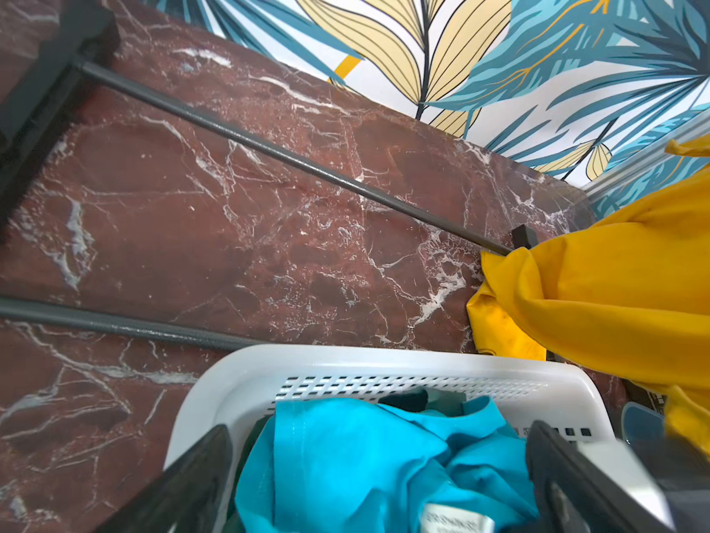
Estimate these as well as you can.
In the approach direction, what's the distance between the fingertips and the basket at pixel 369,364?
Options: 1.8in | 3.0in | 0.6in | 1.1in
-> 3.0in
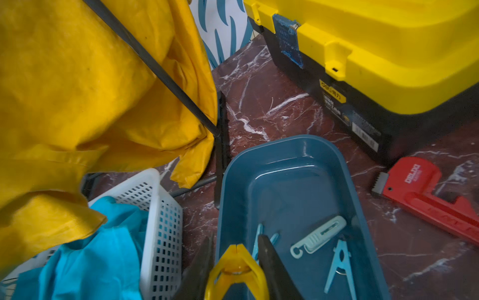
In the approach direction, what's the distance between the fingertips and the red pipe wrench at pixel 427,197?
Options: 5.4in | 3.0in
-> 3.0in
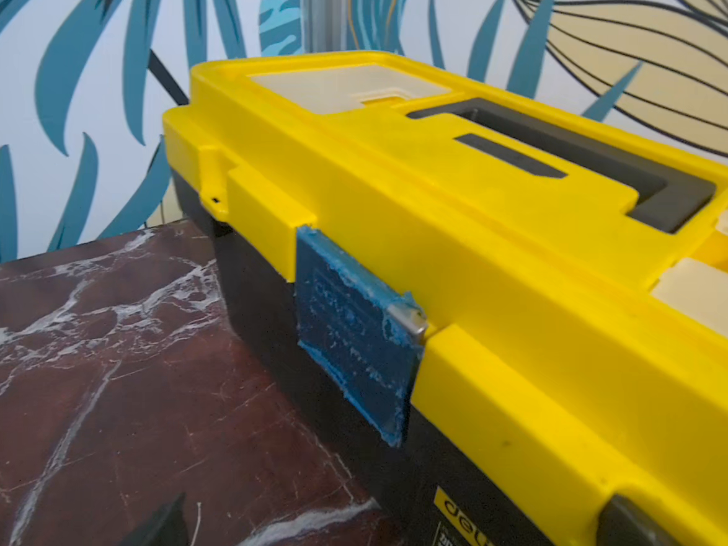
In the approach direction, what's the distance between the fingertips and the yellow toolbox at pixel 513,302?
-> 0.9in
